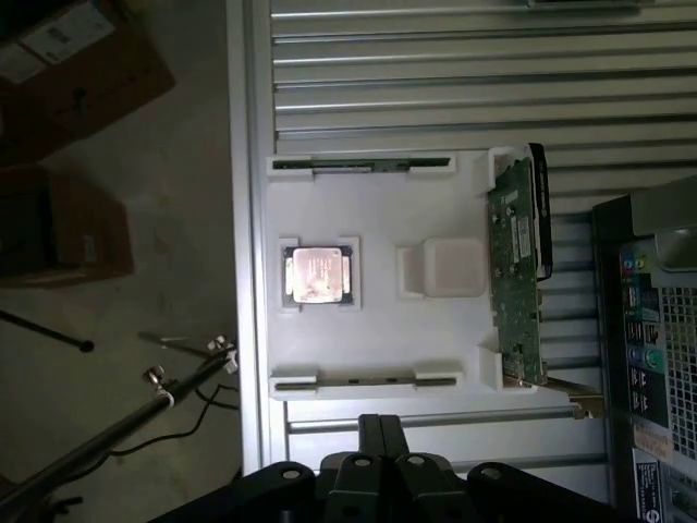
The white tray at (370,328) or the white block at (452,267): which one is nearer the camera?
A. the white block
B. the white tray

A

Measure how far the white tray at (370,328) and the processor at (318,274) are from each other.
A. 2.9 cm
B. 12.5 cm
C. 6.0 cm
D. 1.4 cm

C

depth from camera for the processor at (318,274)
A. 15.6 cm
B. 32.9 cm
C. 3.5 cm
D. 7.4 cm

B

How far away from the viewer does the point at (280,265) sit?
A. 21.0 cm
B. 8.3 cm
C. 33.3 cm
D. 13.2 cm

C

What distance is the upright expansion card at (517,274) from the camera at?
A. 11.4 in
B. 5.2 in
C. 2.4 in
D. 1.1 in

A

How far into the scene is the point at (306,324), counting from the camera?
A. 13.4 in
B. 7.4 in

A

